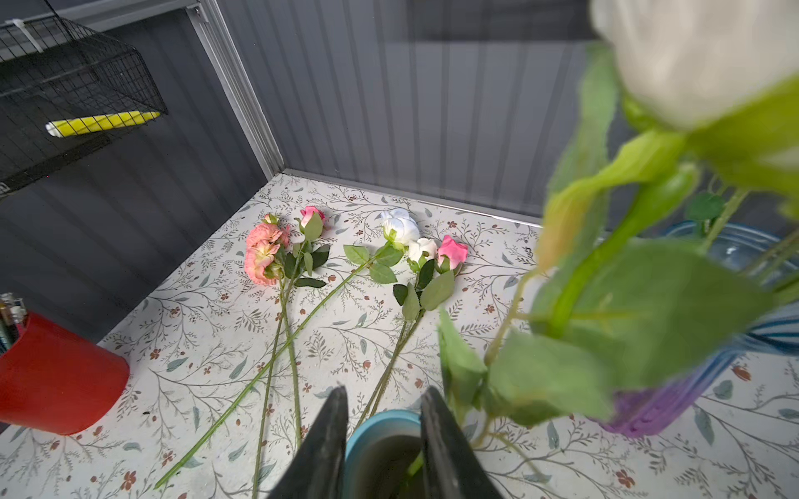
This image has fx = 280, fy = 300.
To slide the pink rose located at (453, 250) away from the green stem located at (217, 423), which way should I push it, right or left, from the camera's view?
Answer:
Right.
In a left-right flipped copy of this picture, which side would the pink rose located at (453, 250) be on relative to the green stem located at (217, 423), right or left?
Answer:
Left.
